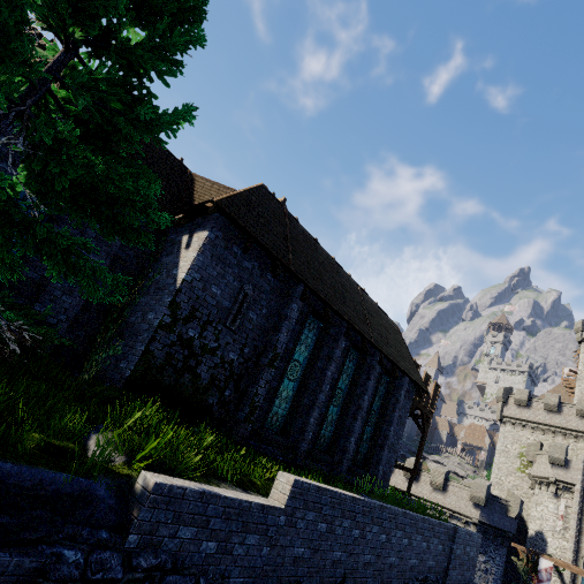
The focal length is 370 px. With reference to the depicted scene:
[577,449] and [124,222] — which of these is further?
[577,449]

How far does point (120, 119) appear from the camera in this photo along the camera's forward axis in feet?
18.5

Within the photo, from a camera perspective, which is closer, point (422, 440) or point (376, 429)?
point (376, 429)

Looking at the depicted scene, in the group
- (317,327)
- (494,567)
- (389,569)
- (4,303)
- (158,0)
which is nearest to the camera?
(158,0)

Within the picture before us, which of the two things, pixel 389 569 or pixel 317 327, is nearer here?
pixel 389 569

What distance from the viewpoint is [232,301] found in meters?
12.0

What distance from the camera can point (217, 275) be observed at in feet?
38.2

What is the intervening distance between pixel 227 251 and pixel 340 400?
323 inches

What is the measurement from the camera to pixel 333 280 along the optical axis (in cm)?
1622

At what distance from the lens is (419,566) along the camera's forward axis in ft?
37.1

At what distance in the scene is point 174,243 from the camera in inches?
504

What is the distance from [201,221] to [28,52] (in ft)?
25.5

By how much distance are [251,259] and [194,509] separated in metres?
8.09

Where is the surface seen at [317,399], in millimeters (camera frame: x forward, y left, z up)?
(14054, -1007, -4218)

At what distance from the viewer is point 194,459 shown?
6949 mm

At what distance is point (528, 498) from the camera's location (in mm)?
35424

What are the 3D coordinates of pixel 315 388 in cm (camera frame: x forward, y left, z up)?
(1428, -93, -386)

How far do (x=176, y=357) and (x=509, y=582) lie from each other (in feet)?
134

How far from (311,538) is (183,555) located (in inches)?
127

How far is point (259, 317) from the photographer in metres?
12.7

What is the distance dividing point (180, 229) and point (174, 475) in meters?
8.59

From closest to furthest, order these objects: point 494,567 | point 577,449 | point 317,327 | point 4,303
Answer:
point 4,303 → point 317,327 → point 494,567 → point 577,449

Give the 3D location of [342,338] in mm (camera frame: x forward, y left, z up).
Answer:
(15139, -2137, -1965)
